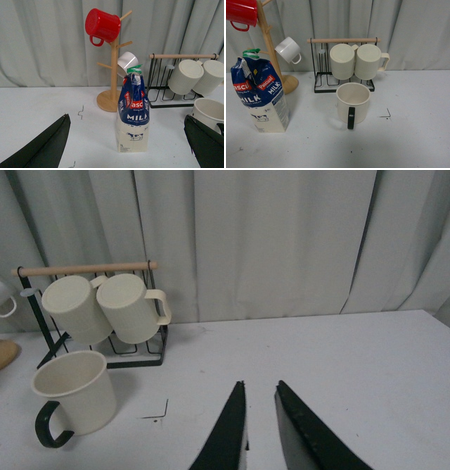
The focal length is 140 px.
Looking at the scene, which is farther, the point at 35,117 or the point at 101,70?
the point at 101,70

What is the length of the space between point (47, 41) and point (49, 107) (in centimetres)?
22.7

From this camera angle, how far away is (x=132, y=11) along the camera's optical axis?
430 millimetres

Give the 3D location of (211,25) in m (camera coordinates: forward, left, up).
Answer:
(0.475, -0.343, 0.208)

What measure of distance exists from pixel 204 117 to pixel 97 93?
37.4cm

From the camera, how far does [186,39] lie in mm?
510

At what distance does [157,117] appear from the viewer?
0.46m

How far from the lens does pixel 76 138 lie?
381 mm

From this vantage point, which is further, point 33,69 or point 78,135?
point 33,69

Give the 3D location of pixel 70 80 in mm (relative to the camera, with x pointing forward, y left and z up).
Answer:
(579, 172, 24)

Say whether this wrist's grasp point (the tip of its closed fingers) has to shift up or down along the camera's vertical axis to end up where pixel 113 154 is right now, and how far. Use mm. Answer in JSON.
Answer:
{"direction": "down", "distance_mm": 146}

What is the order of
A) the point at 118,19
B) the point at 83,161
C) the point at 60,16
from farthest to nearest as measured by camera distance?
the point at 60,16, the point at 118,19, the point at 83,161

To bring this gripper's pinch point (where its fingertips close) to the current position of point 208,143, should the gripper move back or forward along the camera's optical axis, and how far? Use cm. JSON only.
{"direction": "back", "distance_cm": 2.5}

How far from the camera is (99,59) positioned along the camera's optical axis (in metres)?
0.52

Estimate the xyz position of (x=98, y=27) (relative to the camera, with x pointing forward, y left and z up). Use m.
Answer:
(0.326, 0.031, 0.138)

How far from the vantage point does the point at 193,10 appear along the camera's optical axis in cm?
44.7

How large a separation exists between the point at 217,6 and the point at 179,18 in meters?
0.12

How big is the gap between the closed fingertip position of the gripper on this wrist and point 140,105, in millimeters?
164

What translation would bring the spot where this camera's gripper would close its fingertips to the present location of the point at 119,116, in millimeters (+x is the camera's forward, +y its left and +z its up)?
(201, -7, -44)

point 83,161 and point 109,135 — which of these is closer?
point 83,161

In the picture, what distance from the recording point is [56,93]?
56.7cm

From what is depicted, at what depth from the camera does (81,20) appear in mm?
447

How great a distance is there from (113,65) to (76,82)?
0.22 m

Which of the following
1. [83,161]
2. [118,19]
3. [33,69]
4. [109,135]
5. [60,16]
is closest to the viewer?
[83,161]

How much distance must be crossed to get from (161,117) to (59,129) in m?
0.43

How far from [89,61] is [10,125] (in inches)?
12.69

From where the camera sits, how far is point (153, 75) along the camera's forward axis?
1.782 ft
